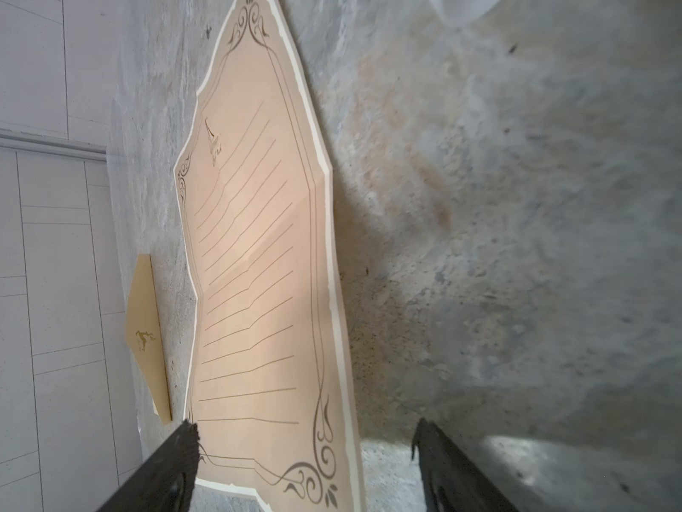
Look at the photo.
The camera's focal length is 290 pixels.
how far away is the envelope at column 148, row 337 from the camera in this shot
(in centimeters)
35.4 cm
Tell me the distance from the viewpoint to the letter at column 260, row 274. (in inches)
6.6 in
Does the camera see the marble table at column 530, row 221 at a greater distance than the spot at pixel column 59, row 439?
no
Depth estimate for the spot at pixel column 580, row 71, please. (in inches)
3.0 in
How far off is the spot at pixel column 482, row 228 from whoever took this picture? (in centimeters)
9.1 cm
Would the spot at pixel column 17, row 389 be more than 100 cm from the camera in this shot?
no
